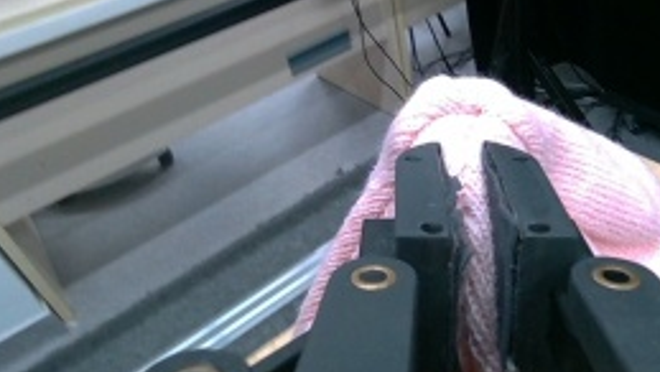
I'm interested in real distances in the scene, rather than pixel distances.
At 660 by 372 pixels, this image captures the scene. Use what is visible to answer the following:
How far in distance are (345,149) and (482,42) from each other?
1.839 feet

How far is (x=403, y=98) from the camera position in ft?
6.183

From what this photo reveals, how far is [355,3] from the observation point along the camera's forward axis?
5.213 feet

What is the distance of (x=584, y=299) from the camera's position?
0.064 metres

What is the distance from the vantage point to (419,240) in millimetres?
78

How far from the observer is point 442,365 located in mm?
81

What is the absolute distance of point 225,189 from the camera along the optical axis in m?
1.791

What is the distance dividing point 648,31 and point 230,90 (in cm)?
113.1

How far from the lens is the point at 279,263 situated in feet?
4.915

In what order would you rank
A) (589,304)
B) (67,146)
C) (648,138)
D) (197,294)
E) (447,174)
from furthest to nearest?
(648,138) > (197,294) > (67,146) > (447,174) > (589,304)

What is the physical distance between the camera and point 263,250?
154.9cm

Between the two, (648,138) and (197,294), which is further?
(648,138)

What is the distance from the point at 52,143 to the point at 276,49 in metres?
0.580

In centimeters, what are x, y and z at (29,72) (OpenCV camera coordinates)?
(-59.9, -23.1, 119.1)

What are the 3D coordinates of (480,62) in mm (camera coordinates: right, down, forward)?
(477, -392, 1690)

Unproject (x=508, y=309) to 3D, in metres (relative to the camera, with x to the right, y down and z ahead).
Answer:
(0.026, 0.018, 0.080)

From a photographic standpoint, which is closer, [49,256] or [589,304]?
[589,304]

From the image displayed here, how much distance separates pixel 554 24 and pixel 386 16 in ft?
1.748

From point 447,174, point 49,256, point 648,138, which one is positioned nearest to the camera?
point 447,174

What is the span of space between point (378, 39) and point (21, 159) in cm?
99.5

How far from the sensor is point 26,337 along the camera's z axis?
4.740ft

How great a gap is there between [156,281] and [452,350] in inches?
61.17
